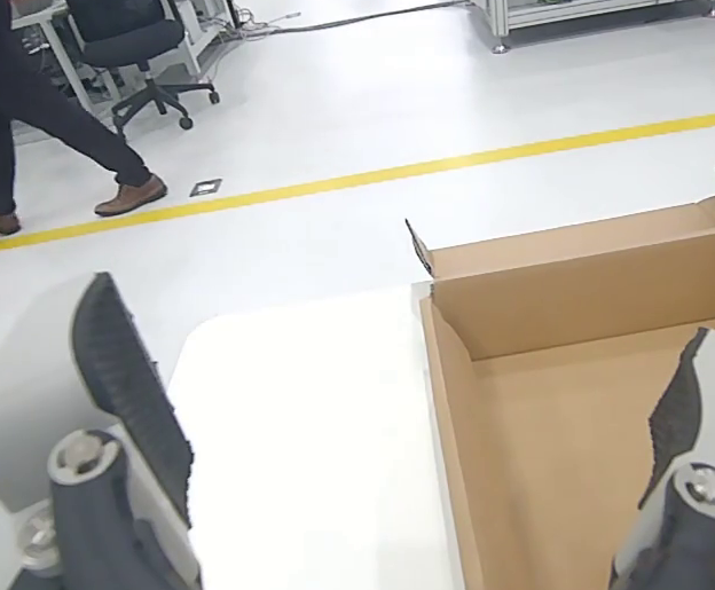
How far apart, point to point, are the point at (251, 14) and the point at (158, 154)? Answer in m. Leave out the unit.
2.08
What depth does the camera see the point at (354, 432) at? Answer in m. Leave out the unit.
0.39
How far does the point at (158, 154) lie from the point of view of this shot? Answer in m. Leave out the unit.
2.79
the depth at the point at (251, 14)? Answer in m. Leave out the unit.
4.26
